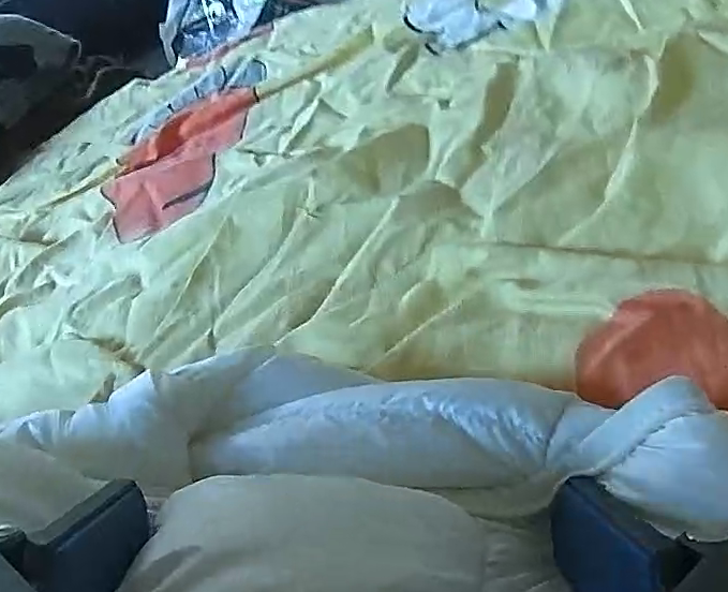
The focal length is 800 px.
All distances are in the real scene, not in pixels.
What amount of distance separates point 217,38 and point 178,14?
5.7 centimetres

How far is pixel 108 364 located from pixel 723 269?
0.208 metres

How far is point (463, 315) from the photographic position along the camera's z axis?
0.706 ft

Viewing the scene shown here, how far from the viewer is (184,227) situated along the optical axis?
1.089 feet

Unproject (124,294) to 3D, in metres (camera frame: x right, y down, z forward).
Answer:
(-0.097, -0.001, 0.316)

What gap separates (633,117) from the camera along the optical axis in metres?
0.248

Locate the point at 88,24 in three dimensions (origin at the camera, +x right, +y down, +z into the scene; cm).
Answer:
(-27.3, -27.1, 73.1)

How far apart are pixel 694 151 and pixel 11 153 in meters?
0.520

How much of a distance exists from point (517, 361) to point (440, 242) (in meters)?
0.064

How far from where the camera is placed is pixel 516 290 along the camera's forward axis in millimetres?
213

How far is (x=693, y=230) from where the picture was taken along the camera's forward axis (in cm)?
19.7

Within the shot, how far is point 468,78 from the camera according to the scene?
0.326 meters

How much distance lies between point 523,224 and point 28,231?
0.307m

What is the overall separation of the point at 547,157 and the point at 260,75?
253mm

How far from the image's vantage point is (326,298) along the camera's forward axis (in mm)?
251

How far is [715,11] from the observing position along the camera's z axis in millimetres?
280

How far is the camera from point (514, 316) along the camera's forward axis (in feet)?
0.674

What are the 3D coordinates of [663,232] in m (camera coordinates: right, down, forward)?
(0.079, -0.017, 0.201)
